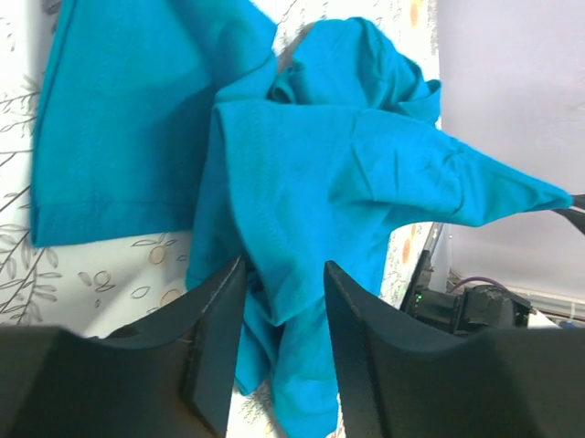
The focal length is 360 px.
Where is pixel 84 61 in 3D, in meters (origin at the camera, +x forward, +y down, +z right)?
(0.116, -0.053, -0.066)

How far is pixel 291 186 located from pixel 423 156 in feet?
0.35

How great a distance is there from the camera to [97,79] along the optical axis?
121mm

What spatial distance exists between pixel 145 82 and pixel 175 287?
0.09m

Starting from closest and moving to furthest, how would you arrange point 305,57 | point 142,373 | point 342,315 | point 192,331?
point 142,373, point 192,331, point 342,315, point 305,57

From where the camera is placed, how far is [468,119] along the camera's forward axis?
61.0 cm

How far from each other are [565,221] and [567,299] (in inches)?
8.19

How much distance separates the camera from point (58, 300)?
127mm

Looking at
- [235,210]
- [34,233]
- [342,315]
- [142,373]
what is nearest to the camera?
[142,373]

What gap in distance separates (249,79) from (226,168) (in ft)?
0.14

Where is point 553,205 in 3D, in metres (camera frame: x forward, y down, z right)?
(0.278, -0.013, 0.211)

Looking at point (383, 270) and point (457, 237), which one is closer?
point (383, 270)

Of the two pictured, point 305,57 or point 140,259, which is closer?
point 140,259

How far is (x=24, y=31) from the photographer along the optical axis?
0.359ft

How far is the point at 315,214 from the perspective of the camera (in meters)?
0.18

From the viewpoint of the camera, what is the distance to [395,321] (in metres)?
0.08

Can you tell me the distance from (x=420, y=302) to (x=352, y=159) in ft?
1.40

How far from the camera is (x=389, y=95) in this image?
265 mm

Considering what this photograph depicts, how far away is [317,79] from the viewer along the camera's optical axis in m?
0.20

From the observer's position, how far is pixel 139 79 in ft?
0.44

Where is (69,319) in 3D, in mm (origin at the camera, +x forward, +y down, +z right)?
(131, 36, -80)

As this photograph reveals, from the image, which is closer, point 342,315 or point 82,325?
point 342,315

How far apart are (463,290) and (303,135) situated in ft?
1.54
